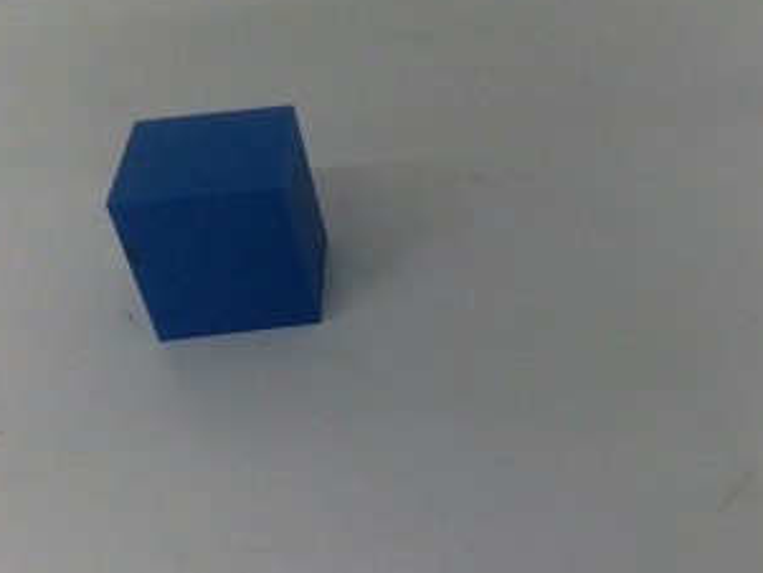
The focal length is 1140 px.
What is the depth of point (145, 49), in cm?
53.9
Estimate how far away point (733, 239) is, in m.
0.39
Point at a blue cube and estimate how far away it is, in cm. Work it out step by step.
Location: (219, 219)
Edge pixels: (204, 115), (229, 332)
Size in the image = √((229 - 204)² + (332 - 115)²) = 218 px
Actual size ≈ 7.0 cm
Depth = focal length · actual size / size in the image = 1140 · 7.0 / 218 = 36.6 cm
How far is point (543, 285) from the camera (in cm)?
38.0
